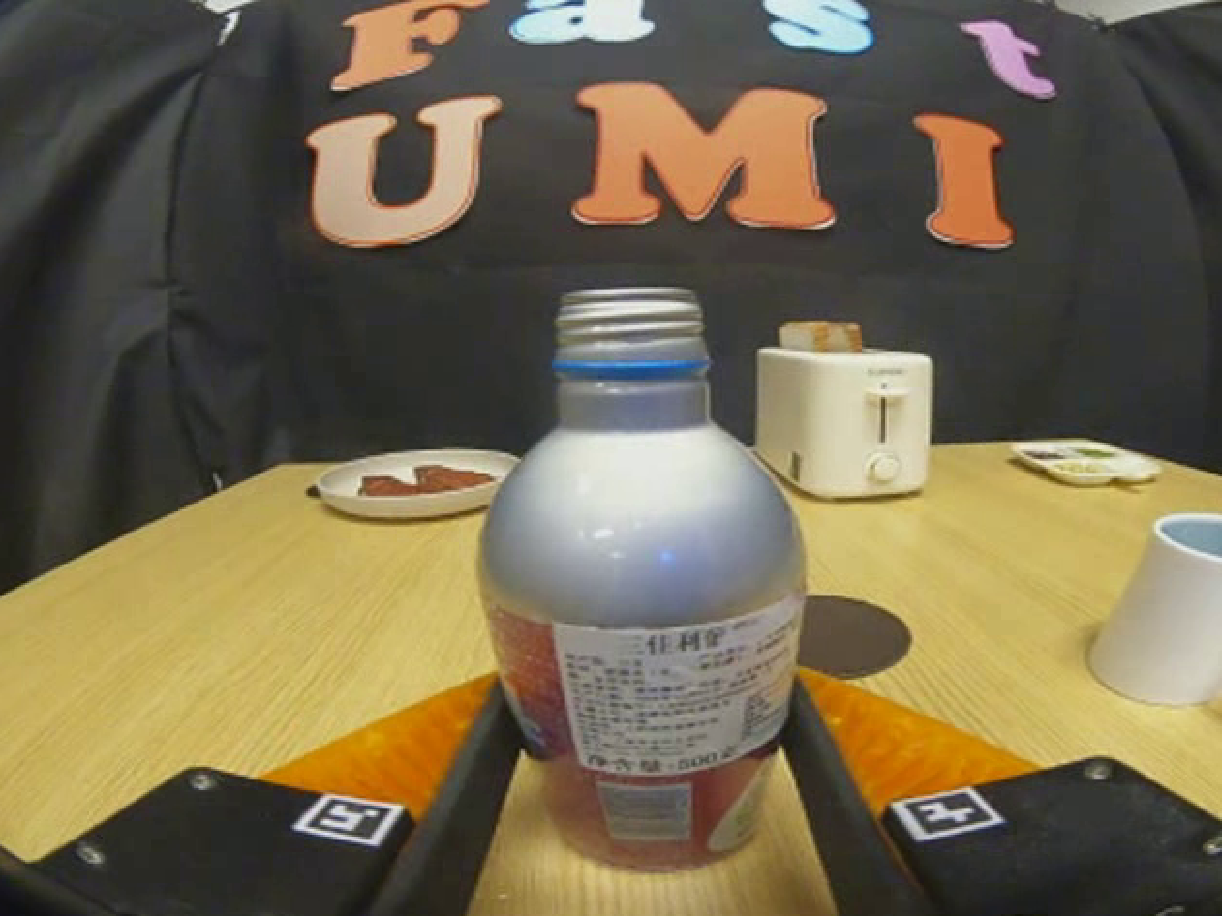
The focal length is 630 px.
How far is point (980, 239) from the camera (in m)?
0.688
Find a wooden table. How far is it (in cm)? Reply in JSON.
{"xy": [186, 665], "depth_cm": 23.3}
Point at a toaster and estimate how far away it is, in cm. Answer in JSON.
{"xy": [841, 419], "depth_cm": 46.5}
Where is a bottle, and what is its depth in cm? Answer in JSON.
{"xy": [643, 589], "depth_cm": 9.4}
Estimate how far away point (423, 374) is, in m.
0.820
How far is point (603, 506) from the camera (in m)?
0.098
